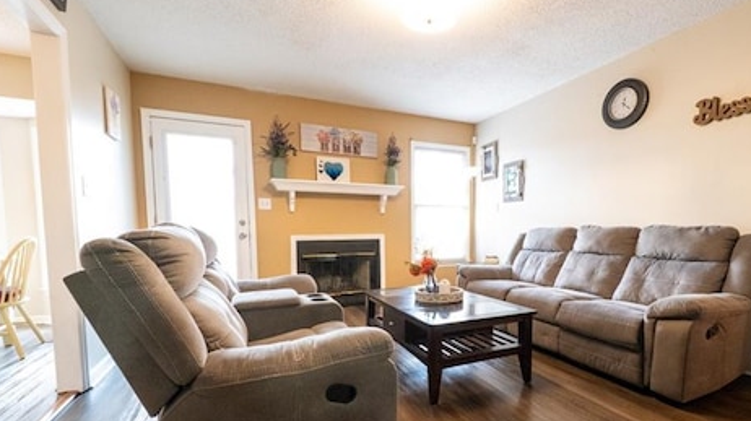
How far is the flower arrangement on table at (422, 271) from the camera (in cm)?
256.8
